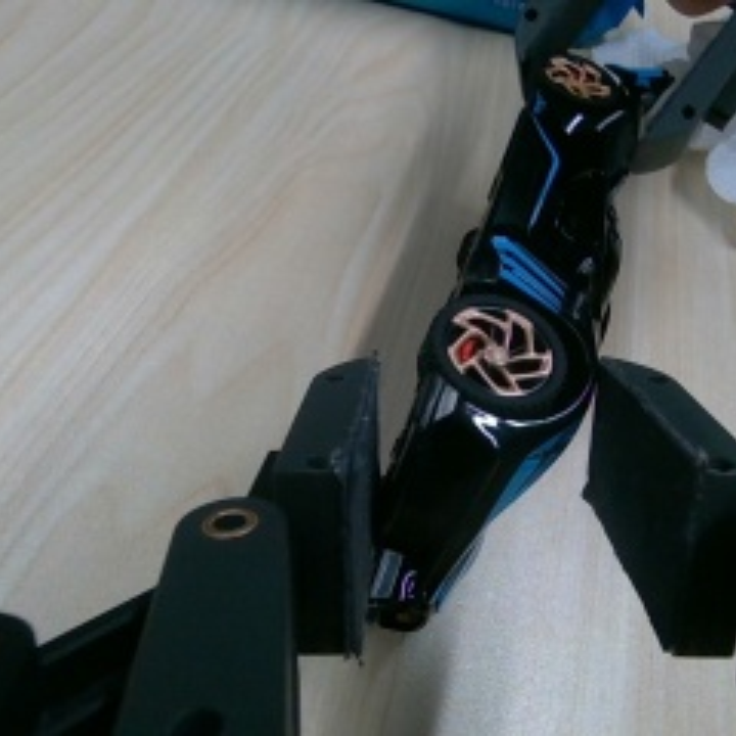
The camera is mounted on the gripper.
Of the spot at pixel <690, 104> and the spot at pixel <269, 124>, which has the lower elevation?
The spot at pixel <269, 124>
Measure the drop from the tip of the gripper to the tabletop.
Approximately 1.9 inches
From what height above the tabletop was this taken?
Approximately 5.4 inches
